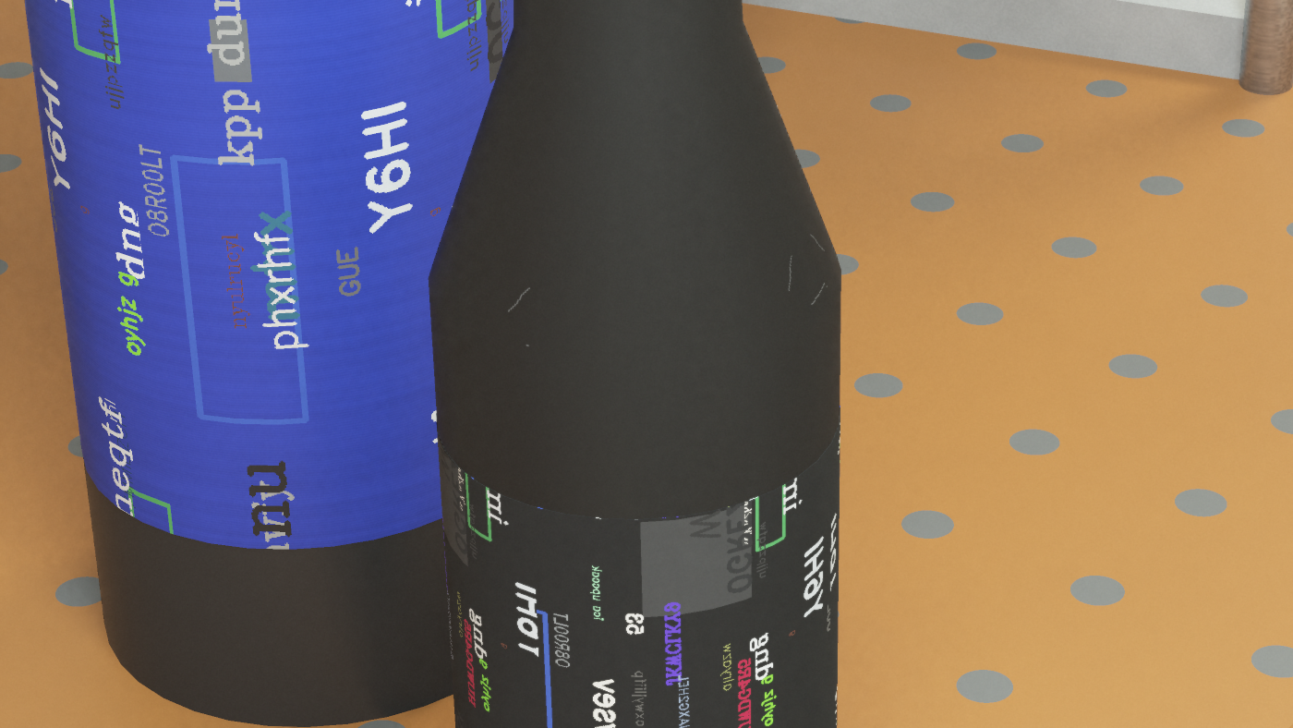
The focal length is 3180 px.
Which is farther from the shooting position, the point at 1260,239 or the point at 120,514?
the point at 1260,239

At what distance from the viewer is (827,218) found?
0.78 metres

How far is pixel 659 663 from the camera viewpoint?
1.510 ft

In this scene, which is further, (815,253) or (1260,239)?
(1260,239)

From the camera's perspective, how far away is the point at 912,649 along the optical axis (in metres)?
0.62

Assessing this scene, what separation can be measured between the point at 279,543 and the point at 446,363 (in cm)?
13.5

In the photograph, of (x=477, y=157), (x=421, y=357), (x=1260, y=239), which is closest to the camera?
(x=477, y=157)

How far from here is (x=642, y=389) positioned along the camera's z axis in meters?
0.44

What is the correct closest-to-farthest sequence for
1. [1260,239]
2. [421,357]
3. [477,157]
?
[477,157] → [421,357] → [1260,239]

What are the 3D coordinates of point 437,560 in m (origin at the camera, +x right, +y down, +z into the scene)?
(-0.039, 0.036, 0.592)

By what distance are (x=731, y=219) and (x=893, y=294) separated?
31.0cm

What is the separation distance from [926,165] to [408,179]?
0.898 ft

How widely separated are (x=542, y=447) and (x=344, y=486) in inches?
5.37

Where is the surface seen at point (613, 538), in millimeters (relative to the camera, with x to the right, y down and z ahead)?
(-5, 25, 449)

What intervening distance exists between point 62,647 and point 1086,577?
20.4 cm

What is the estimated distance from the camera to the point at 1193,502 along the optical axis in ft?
2.17

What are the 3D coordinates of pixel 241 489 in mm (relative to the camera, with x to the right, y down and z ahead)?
(-73, 23, 575)

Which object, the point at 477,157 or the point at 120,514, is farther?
the point at 120,514

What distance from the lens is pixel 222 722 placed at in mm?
602

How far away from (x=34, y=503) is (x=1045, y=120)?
0.958 feet

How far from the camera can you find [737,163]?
0.44 m

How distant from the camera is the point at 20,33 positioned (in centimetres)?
88.5

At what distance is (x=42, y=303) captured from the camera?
2.454ft
